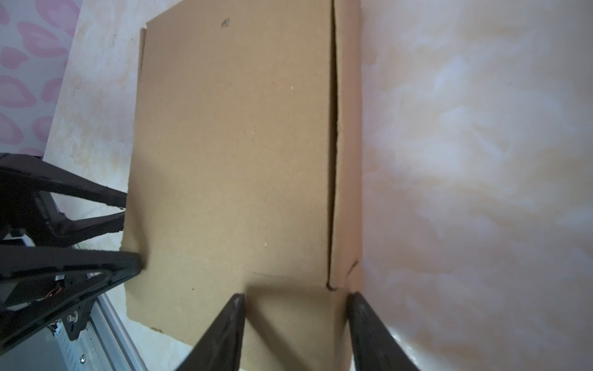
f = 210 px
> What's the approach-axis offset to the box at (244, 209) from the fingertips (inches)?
0.9 in.
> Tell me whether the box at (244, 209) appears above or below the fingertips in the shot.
Above.
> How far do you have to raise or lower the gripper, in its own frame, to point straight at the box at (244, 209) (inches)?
1.3 in up.
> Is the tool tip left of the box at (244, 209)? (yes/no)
No.
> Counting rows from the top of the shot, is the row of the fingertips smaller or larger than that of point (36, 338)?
Smaller.
